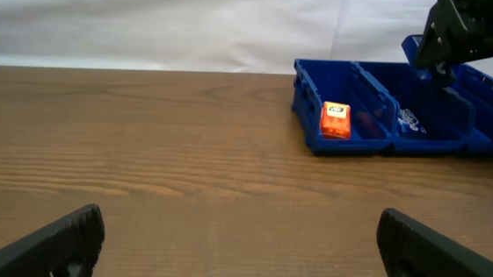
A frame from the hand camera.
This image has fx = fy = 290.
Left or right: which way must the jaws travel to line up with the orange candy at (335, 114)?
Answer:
right
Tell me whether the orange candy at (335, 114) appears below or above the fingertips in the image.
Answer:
above
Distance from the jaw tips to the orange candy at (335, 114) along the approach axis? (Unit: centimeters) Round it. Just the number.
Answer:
29
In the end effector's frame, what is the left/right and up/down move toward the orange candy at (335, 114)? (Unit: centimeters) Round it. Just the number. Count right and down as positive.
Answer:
[12, 9]
